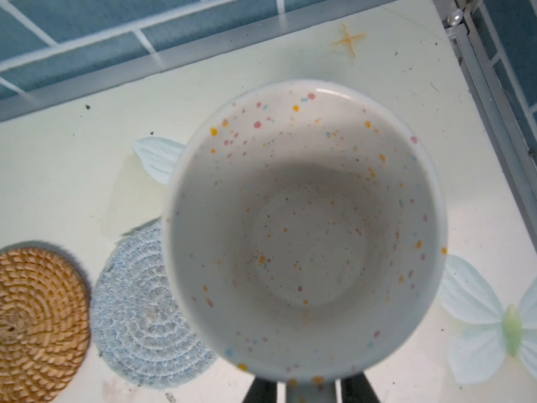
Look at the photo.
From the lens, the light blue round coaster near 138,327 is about 17.4 centimetres away.
